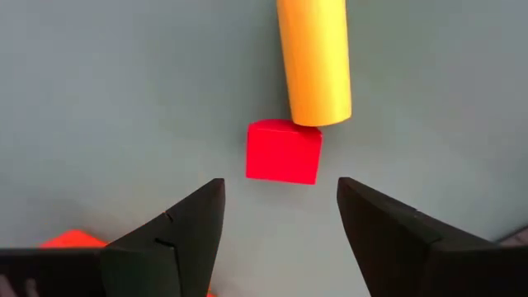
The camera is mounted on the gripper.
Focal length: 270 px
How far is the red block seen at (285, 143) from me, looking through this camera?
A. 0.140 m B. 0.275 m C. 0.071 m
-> A. 0.140 m
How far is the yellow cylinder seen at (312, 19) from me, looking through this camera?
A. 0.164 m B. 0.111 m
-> B. 0.111 m
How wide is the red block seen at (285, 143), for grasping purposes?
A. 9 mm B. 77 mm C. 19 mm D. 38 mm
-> D. 38 mm
